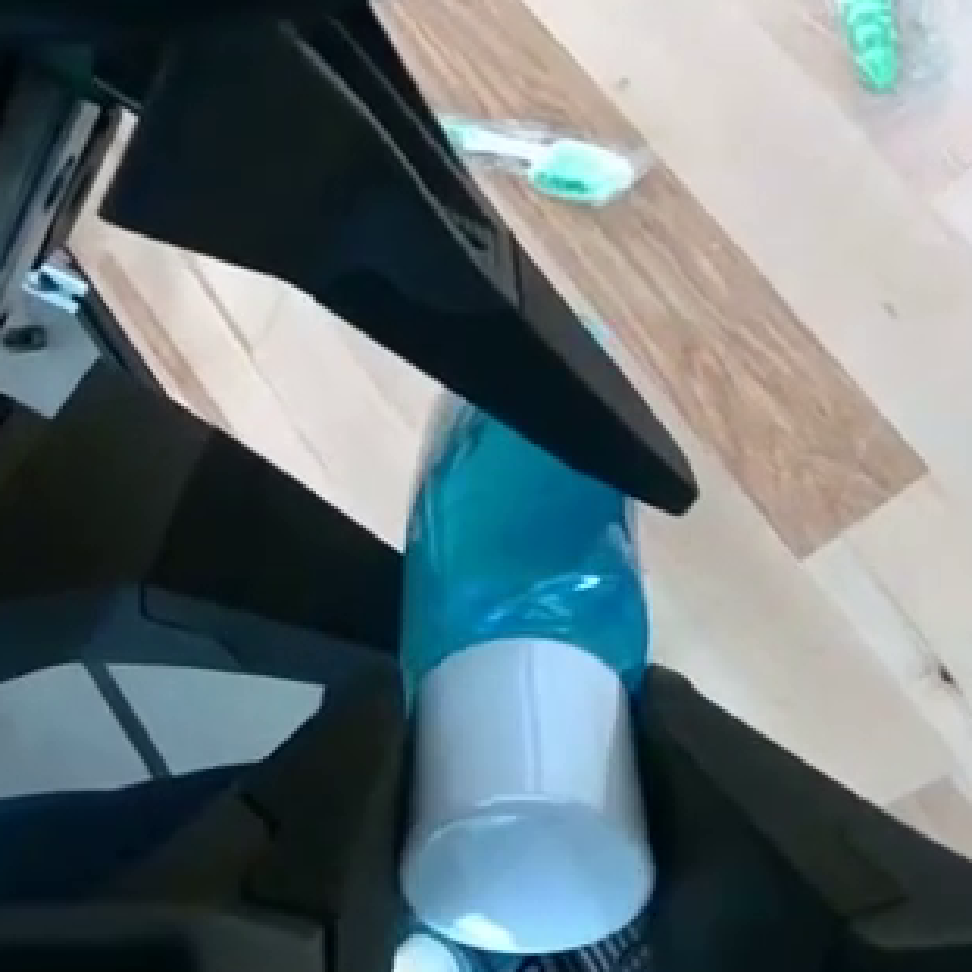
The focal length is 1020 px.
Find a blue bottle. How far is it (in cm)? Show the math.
Position in the image: (523, 592)
Endpoints: (408, 679), (639, 676)
Size in pixels = √((639 − 408)² + (679 − 676)²) = 231 px
Real size ≈ 2.3 cm
Distance from the camera = focal length × real size ÷ size in pixels = 1020 × 2.3 ÷ 231 = 10.2 cm
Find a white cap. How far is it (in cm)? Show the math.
Position in the image: (529, 854)
Endpoints: (528, 639), (528, 954)
Size in pixels = 954 − 639 = 315 px
Real size ≈ 2.9 cm
Distance from the camera = focal length × real size ÷ size in pixels = 1020 × 2.9 ÷ 315 = 9.4 cm
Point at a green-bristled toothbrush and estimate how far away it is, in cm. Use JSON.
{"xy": [579, 173], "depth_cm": 30.8}
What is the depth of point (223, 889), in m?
0.061
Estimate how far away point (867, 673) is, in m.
0.300
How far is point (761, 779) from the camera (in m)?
0.077
